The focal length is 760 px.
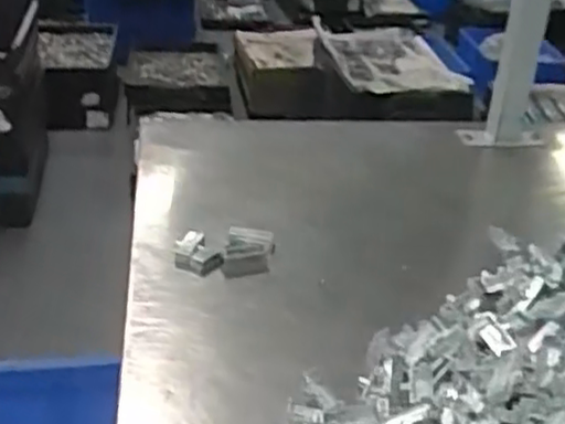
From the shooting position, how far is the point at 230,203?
2.335 ft

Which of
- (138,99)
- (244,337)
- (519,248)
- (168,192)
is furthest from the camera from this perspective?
(138,99)

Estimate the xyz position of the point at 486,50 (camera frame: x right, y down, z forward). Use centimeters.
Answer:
(75.3, -59.8, 282.0)

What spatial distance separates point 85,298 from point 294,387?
5.327 feet

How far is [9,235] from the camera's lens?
1.945 metres

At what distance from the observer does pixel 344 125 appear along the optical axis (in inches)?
33.98

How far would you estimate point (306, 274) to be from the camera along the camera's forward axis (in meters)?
0.599

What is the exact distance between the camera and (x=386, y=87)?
2088 mm

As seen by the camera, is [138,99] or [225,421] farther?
[138,99]

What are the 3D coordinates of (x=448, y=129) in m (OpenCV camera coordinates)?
(0.190, -0.094, 0.872)

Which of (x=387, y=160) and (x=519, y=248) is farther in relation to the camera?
(x=387, y=160)

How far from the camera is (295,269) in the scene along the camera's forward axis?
1.982 ft

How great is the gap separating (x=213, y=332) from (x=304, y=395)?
88 mm

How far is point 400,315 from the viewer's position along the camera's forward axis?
0.550 meters

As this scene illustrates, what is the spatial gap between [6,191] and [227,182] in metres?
1.290

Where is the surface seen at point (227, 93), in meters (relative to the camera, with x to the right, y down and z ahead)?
(-0.179, -0.388, 2.484)

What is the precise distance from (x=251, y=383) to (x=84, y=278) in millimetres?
1617

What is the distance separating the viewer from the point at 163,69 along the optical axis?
2.530 metres

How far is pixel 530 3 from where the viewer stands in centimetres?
86.7

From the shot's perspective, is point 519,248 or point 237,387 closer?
point 237,387

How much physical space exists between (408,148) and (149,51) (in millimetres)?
1952

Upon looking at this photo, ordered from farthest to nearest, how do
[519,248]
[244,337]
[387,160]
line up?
[387,160]
[519,248]
[244,337]

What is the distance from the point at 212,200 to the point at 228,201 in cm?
1.6
